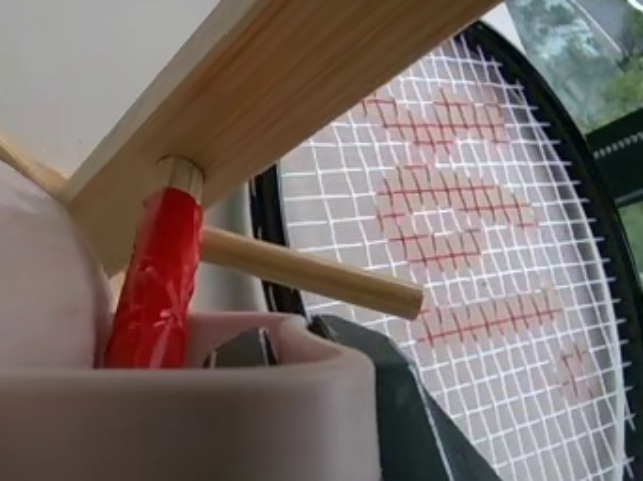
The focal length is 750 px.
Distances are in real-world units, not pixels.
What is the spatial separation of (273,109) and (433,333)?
252 mm

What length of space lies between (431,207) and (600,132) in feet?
1.375

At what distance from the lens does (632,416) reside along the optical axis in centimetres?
40.6

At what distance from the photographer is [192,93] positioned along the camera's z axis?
113mm

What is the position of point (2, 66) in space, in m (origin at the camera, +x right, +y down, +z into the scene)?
(-0.125, -0.069, 0.278)

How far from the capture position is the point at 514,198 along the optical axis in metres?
0.412

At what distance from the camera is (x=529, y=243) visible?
409 mm

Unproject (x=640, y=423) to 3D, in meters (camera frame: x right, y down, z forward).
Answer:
(0.163, 0.095, 0.405)

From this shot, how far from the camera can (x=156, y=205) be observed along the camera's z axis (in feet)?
0.394

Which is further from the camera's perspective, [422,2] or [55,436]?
[422,2]

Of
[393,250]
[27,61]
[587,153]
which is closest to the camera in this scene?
[27,61]

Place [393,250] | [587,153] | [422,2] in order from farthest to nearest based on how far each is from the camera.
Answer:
[587,153]
[393,250]
[422,2]

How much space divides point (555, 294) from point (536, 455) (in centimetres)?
8.7

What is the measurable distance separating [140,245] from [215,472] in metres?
0.067

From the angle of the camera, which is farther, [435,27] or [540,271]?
[540,271]

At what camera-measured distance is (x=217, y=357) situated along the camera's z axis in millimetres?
80

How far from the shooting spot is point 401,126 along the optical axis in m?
0.382

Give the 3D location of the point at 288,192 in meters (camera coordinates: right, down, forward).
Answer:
(-0.015, -0.021, 0.330)

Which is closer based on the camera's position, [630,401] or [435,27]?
[435,27]

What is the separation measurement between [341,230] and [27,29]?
160 millimetres

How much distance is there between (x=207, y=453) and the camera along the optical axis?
0.051 m

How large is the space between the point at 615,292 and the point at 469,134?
0.123 metres

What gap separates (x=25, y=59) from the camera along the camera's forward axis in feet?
0.933
